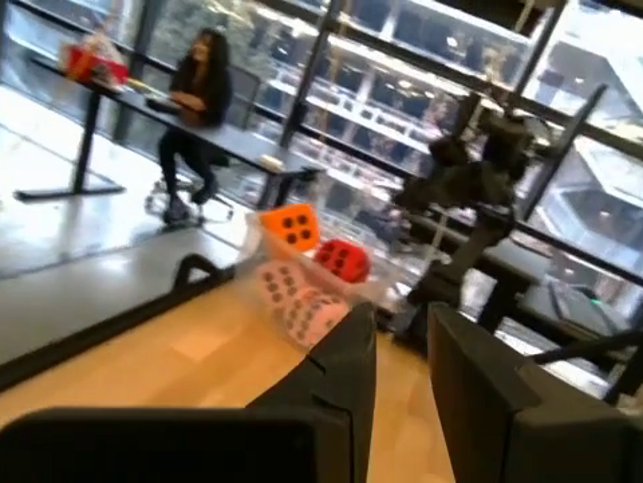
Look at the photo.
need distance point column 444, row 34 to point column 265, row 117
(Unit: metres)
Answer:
Roughly 1.531 metres in a straight line.
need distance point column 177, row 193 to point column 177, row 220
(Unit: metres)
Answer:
Roughly 0.218 metres in a straight line.
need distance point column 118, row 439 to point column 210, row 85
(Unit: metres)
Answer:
Roughly 3.449 metres in a straight line.
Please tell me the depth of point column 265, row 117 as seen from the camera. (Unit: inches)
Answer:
I'd estimate 143.2 inches.
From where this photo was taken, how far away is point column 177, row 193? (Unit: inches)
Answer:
Around 129.6 inches.
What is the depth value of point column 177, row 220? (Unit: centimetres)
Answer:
Close to 321.1 centimetres.
